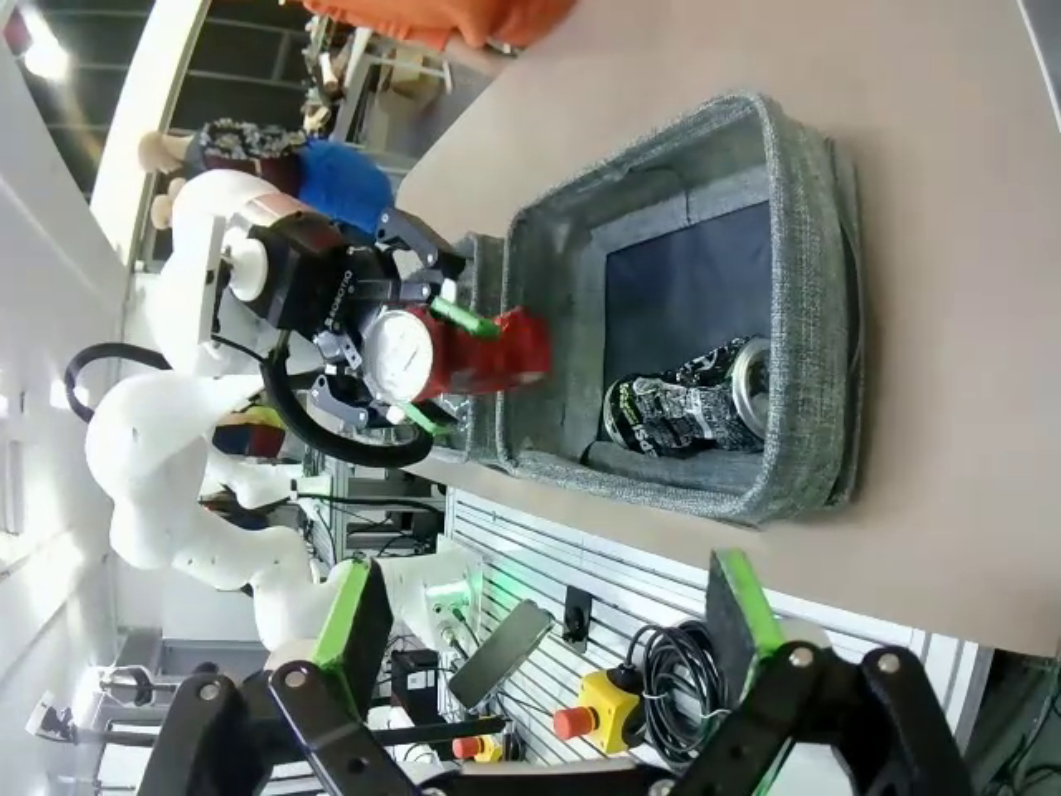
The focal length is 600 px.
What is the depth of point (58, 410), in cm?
328.1
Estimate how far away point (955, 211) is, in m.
0.245
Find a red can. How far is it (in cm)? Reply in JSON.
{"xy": [421, 357], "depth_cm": 31.8}
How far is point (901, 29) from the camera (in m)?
0.258
